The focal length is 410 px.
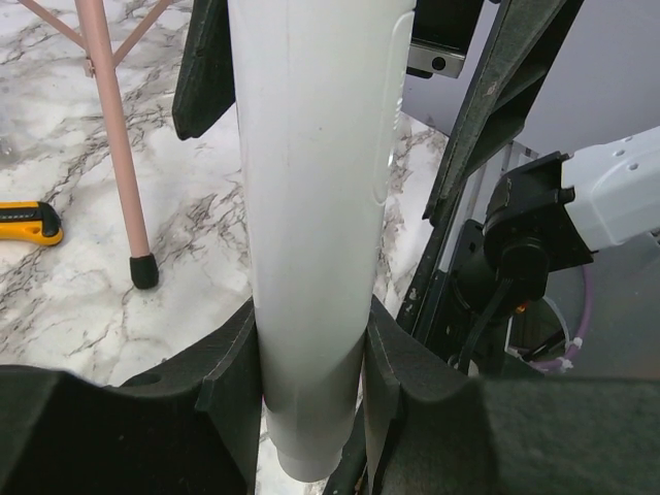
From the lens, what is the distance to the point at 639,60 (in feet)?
1.526

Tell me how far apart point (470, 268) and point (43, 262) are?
1.165 feet

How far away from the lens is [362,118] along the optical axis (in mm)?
73

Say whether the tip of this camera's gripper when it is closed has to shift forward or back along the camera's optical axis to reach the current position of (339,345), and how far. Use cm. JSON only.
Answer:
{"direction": "back", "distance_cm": 4.3}

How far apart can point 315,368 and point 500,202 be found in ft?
0.826

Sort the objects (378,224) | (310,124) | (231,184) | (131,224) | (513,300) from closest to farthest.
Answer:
(310,124), (378,224), (131,224), (513,300), (231,184)

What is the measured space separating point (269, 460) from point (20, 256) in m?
0.240

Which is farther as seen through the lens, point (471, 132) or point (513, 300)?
point (513, 300)

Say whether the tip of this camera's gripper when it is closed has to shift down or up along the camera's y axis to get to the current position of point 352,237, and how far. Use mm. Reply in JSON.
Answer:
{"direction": "up", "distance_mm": 22}

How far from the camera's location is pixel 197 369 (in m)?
0.081

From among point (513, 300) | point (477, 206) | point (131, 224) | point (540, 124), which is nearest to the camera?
point (131, 224)

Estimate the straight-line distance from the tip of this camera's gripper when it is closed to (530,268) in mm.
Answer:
212

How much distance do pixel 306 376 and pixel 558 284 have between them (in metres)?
0.434

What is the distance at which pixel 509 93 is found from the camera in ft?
0.459

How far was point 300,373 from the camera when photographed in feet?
0.358

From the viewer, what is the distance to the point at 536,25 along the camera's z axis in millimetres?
114

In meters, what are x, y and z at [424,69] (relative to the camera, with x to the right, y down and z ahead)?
(0.041, -0.082, 0.180)

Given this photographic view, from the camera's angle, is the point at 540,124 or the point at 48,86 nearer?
the point at 48,86

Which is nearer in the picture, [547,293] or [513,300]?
[513,300]

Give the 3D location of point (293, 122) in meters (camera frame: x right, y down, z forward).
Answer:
(-0.007, -0.023, 0.072)

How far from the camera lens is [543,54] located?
0.478 ft

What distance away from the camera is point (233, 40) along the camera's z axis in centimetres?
7.3

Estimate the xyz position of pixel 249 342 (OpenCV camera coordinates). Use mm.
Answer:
(-22, 23, 104)

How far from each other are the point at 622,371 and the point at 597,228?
0.737ft

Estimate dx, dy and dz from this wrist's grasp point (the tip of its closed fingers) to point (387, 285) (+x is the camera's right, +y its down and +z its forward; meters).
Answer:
(0.058, 0.012, 0.240)

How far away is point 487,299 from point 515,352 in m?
0.073

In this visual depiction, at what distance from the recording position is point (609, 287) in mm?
476
